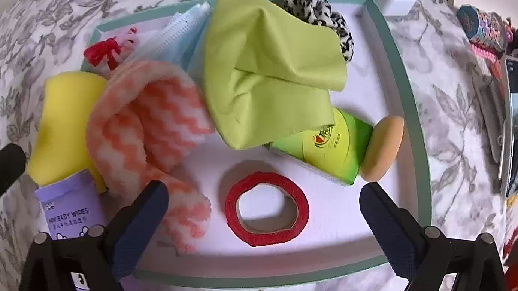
How wide is the green cloth from the gripper's point of view?
Options: 40 millimeters | 81 millimeters
81 millimeters
Work out which of the green cloth and the tray is closer to the camera.
Options: the tray | the green cloth
the green cloth
What distance separates the red tape roll from the camera?
Options: 94 millimeters | 35 millimeters | 155 millimeters | 58 millimeters
155 millimeters
